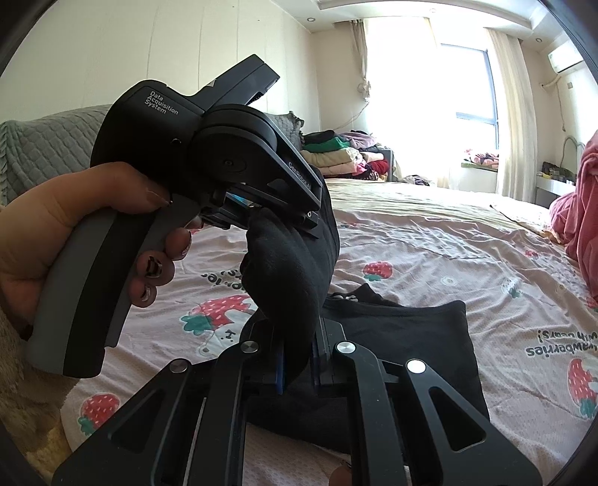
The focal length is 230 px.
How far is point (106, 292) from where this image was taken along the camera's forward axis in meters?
0.069

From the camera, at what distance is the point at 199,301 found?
35.7 cm

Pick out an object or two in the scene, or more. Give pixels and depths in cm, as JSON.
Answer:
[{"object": "strawberry-print sheet", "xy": [449, 254], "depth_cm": 44.7}]

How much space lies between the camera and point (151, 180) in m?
0.080

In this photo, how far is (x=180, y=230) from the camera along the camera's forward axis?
10.2cm

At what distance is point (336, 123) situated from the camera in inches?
102.39

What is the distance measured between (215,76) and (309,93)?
153.1 centimetres

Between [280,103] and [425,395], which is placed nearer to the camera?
[425,395]

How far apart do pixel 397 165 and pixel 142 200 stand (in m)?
2.859

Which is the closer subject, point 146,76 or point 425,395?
point 425,395

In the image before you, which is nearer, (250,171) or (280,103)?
(250,171)

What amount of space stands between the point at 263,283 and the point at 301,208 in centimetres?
5.8

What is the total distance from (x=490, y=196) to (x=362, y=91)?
6.449 ft

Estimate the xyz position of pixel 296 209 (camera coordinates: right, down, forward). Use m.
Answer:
(0.000, -0.020, 0.124)

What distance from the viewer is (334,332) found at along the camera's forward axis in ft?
0.288

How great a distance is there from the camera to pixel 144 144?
0.216 ft

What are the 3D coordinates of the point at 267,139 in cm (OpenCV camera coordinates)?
(-1.2, -4.4, 8.7)

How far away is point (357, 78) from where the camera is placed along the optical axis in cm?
224.4
